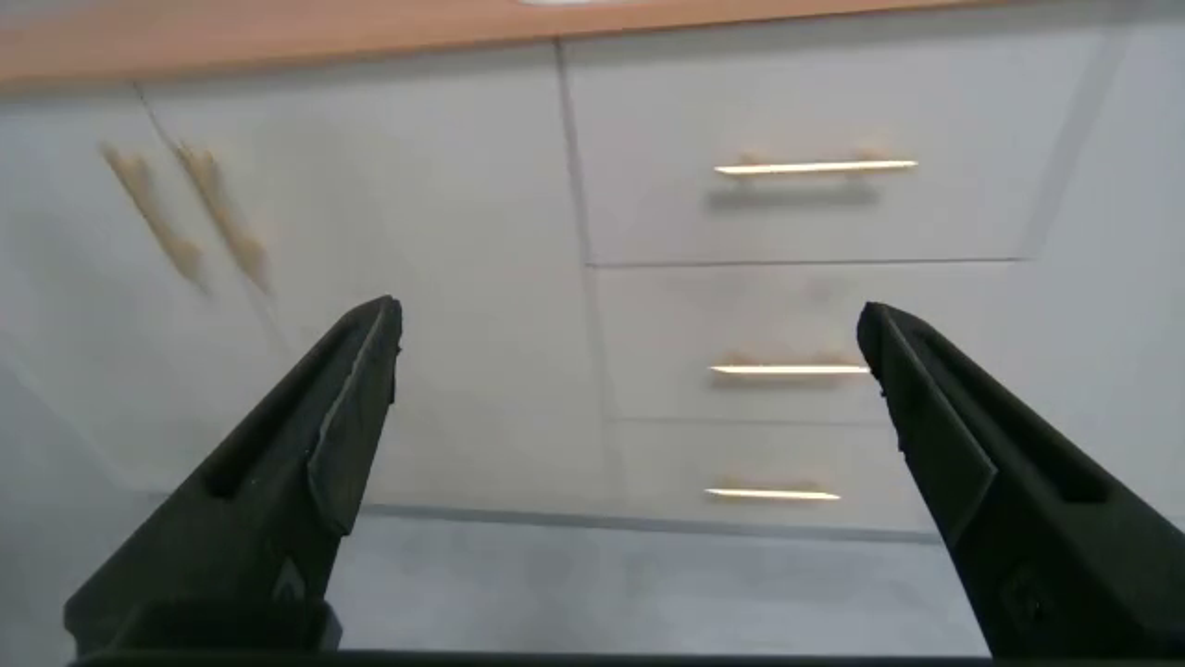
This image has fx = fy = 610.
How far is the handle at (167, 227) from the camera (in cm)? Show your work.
Real size ≈ 12.8 cm
Edge pixels: (122, 156), (197, 274)
Size in the image = sqrt((197 - 122)^2 + (274 - 156)^2) = 140 px
Depth = focal length * real size / size in the image = 610 * 12.8 / 140 = 55.8 cm
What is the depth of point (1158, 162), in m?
0.454
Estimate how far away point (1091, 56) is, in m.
0.410
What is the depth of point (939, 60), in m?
0.420
